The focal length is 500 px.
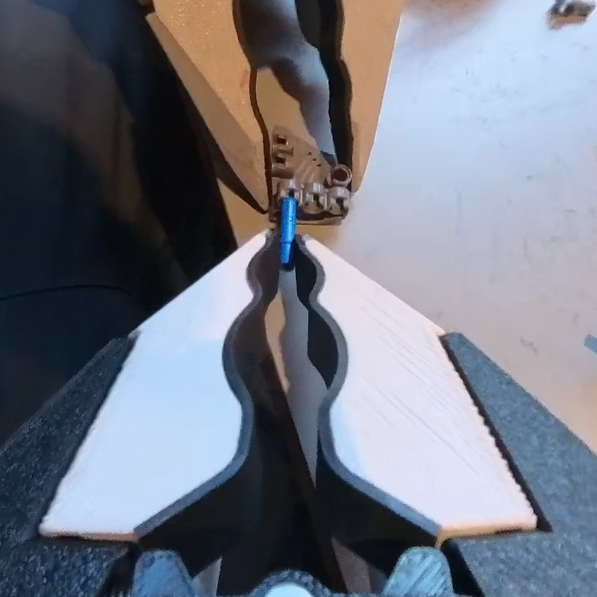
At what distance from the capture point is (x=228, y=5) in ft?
0.429

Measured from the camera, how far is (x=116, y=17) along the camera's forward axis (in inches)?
11.35

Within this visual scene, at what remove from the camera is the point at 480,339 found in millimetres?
160

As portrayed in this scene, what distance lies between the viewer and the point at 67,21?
282 mm

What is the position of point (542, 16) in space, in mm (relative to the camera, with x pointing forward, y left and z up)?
(211, -103, 119)

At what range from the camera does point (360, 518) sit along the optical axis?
71mm

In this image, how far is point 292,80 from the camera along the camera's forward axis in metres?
0.191

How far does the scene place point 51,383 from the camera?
222mm

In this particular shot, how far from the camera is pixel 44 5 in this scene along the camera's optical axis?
284 millimetres

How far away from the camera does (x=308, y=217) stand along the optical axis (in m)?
0.168
